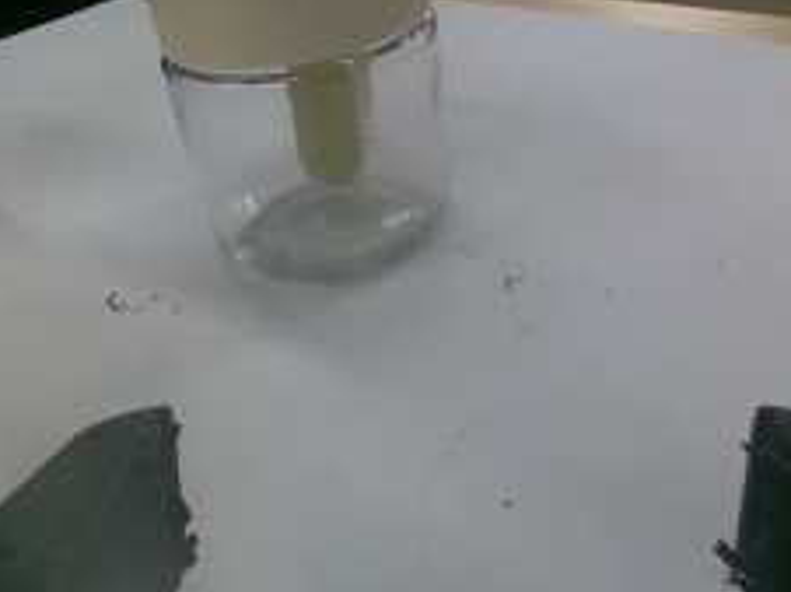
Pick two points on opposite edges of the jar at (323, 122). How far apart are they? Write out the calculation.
True size ≈ 7.7 cm
Opposite edges: (183, 133), (438, 114)
Size in pixels = √((438 - 183)² + (133 - 114)²) = 256 px
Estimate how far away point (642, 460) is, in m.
0.178
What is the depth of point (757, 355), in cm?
20.0
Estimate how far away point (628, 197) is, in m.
0.266
